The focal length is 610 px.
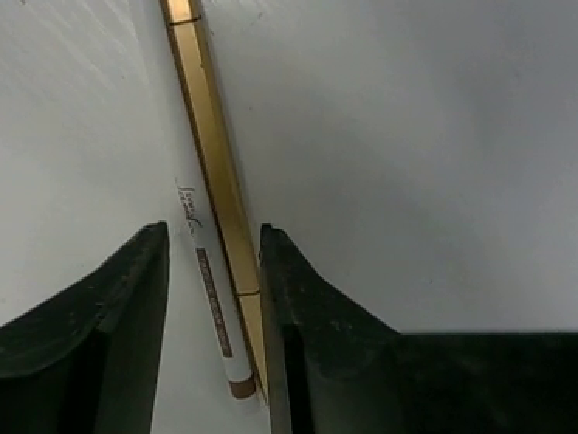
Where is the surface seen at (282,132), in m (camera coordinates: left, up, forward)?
(0.002, 0.021, 0.150)

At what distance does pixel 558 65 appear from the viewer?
0.462ft

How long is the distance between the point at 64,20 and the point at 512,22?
105 mm

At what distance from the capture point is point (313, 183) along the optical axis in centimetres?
15.6

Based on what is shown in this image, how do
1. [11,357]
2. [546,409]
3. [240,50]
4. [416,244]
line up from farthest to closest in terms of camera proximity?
[416,244] → [240,50] → [11,357] → [546,409]

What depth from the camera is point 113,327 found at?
0.282 feet

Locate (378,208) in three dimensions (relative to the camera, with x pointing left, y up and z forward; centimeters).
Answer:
(-2.3, 0.2, 15.9)

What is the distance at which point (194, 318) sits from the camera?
17.7cm

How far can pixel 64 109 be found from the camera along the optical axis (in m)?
0.150

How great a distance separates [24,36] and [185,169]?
52 mm

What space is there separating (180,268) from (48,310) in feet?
0.259

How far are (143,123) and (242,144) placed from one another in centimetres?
2.6

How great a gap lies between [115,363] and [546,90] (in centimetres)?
11.3

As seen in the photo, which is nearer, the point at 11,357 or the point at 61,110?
the point at 11,357

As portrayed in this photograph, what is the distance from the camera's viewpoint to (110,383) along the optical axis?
84mm

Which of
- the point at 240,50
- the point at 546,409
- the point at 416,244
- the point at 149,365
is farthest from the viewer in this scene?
the point at 416,244

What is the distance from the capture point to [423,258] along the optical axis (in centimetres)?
16.5

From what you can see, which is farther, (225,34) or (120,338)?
(225,34)

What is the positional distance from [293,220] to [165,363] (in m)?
0.062

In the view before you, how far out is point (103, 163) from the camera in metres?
0.156

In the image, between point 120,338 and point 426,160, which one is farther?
point 426,160

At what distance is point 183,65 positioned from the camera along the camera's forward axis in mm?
142

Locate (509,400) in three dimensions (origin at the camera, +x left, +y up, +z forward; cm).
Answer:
(-1.2, -1.0, 3.4)
